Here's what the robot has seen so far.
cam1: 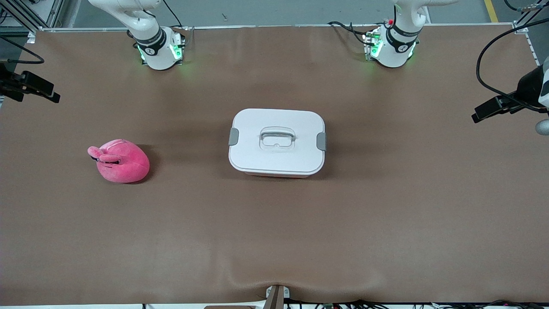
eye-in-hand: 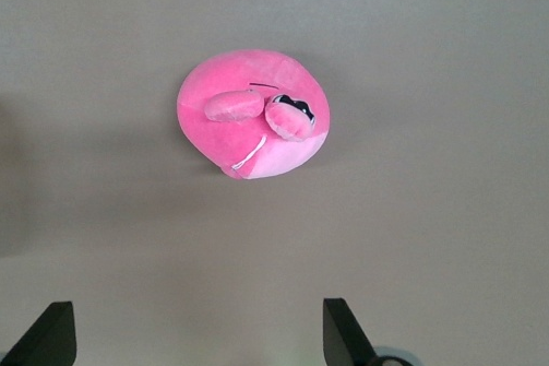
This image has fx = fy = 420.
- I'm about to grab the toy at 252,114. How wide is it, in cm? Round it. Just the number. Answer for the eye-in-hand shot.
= 17
